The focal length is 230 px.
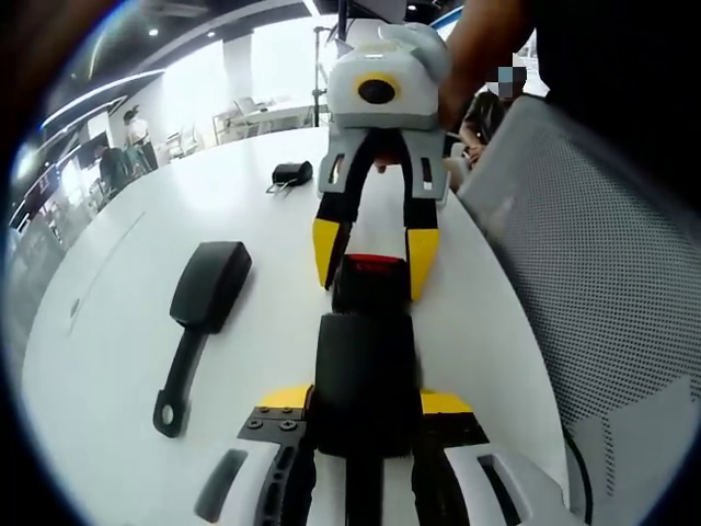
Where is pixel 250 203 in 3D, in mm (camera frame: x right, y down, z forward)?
(-148, -101, 270)

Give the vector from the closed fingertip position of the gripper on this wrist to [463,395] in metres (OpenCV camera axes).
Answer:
(0.059, 0.012, 0.005)

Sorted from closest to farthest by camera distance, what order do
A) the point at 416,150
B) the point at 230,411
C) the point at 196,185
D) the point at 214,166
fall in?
the point at 230,411, the point at 416,150, the point at 196,185, the point at 214,166

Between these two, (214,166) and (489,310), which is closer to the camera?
(489,310)

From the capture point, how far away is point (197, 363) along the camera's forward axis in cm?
12.7

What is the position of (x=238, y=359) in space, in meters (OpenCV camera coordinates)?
(-0.083, 0.054, 0.133)

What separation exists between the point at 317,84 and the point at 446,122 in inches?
68.88

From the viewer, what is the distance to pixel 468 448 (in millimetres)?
56

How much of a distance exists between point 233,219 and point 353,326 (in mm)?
223

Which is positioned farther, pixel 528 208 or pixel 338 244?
pixel 528 208

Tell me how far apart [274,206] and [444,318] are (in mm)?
226

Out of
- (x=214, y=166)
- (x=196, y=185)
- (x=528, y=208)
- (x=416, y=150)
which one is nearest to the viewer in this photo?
(x=416, y=150)

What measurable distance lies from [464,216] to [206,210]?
34.5 centimetres

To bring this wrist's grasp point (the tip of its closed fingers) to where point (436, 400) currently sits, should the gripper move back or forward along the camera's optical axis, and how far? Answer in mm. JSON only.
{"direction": "back", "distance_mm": 26}

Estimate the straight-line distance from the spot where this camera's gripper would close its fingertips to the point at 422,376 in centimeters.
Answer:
3.7

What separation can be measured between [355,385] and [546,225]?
8.68 inches

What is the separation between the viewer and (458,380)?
12.7 centimetres

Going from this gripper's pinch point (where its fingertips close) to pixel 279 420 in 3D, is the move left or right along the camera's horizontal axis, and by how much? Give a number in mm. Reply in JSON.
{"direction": "left", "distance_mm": 35}

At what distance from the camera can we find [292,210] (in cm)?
25.1

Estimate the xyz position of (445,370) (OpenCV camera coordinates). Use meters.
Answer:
(0.053, 0.057, 0.132)

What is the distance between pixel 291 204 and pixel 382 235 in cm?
12.2

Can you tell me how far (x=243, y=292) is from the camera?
17.2cm

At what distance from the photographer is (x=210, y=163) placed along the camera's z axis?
435mm

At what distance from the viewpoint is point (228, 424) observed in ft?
0.339

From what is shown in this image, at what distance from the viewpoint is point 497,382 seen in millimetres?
123

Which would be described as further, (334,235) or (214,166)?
(214,166)

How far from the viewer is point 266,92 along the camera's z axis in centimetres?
266.9
